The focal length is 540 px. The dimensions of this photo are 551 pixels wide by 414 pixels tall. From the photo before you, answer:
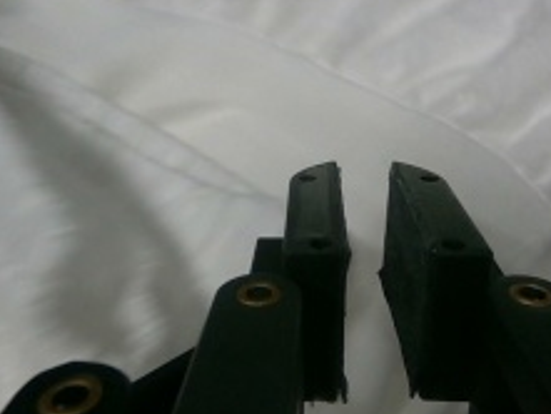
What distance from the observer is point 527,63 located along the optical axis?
20.7cm

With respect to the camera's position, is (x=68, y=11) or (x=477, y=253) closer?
(x=477, y=253)

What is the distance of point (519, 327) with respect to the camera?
0.065 meters

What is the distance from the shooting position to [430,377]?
7.9cm

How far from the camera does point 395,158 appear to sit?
0.660 feet

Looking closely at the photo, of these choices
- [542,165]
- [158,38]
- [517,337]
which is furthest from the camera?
[158,38]

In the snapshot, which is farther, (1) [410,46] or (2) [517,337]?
(1) [410,46]

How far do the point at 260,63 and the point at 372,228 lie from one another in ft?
0.324

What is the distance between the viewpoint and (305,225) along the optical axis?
0.087 meters

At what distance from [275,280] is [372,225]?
11.8 centimetres

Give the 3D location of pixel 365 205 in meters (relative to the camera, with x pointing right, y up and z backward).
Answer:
(0.033, 0.001, -0.195)

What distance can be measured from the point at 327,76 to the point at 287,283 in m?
0.170

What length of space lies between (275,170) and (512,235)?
0.291ft

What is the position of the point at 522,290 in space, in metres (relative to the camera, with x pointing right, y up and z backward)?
(0.034, -0.012, -0.073)

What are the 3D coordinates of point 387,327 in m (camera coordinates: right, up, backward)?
(0.034, -0.037, -0.165)

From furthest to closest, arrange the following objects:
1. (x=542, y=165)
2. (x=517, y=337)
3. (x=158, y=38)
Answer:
(x=158, y=38)
(x=542, y=165)
(x=517, y=337)

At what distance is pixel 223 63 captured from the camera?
0.814 ft

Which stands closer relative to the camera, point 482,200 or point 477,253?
point 477,253

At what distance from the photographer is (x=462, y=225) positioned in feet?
0.269

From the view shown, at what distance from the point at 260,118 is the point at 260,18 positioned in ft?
0.208

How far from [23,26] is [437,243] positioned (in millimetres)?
291

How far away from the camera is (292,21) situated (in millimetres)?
253

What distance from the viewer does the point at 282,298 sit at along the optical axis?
73 mm
